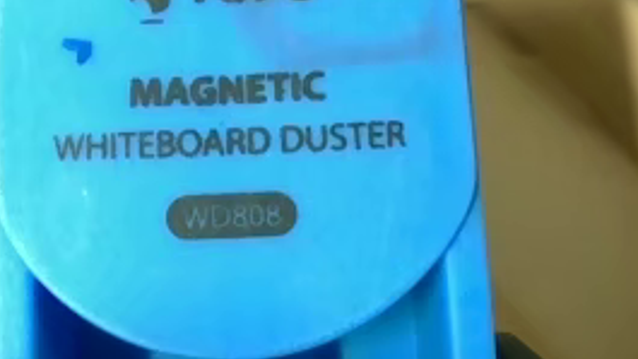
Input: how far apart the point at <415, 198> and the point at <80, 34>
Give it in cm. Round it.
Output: 4 cm
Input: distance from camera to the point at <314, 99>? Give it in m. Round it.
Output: 0.08 m
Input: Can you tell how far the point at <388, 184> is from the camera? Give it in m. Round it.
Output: 0.08 m
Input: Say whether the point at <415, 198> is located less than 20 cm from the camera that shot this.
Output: Yes
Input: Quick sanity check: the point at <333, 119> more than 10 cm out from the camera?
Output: No
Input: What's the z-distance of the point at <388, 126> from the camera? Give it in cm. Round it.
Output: 8 cm
